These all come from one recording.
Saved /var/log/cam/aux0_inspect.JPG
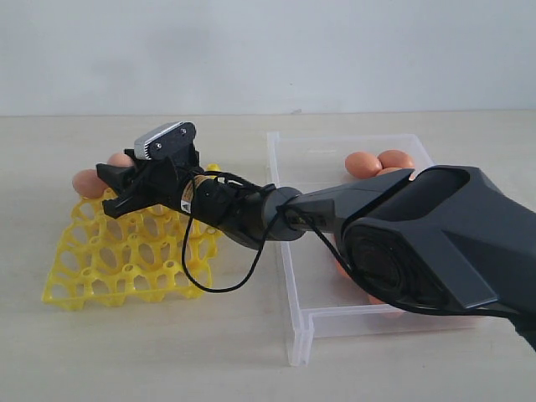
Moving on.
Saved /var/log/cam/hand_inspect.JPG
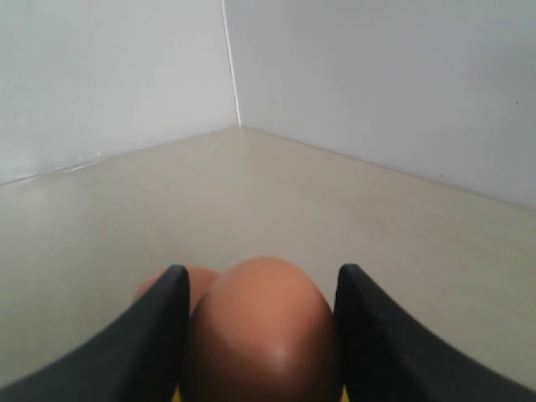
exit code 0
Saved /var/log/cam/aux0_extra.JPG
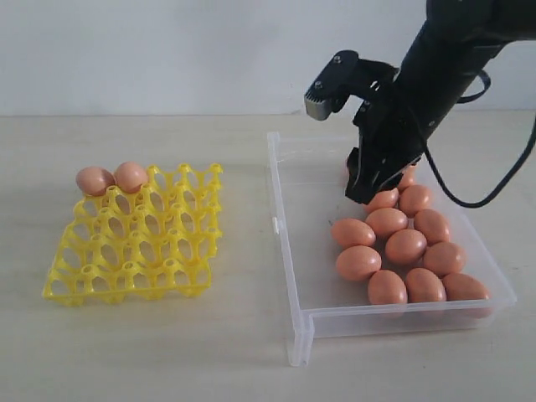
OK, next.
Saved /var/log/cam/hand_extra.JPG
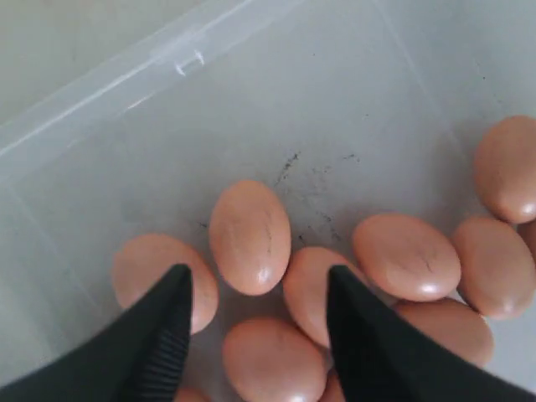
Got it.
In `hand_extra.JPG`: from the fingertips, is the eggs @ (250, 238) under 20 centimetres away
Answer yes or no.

Yes

